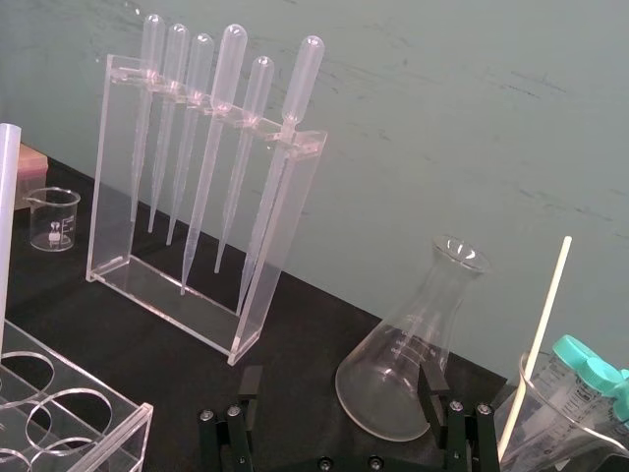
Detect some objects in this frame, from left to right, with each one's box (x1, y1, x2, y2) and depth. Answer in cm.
- white plastic tube: [0, 123, 22, 355]; 14.7 cm
- small glass beaker: [25, 187, 81, 252]; 33.6 cm
- clear acrylic pipette rack: [86, 55, 326, 365]; 34.9 cm
- plastic transfer pipette: [131, 14, 165, 222]; 26.1 cm
- plastic transfer pipette: [148, 24, 190, 232]; 25.2 cm
- plastic transfer pipette: [166, 33, 214, 245]; 24.2 cm
- plastic transfer pipette: [181, 25, 248, 295]; 22.8 cm
- plastic transfer pipette: [214, 56, 274, 273]; 23.4 cm
- plastic transfer pipette: [236, 35, 324, 316]; 22.5 cm
- glass Erlenmeyer flask: [335, 236, 489, 442]; 29.0 cm
- centrifuge tube with teal cap: [494, 334, 599, 442]; 24.0 cm
- small glass beaker: [498, 353, 629, 472]; 22.3 cm
- centrifuge tube with teal cap: [500, 352, 629, 472]; 21.6 cm
- centrifuge tube with teal cap: [503, 358, 622, 472]; 22.6 cm

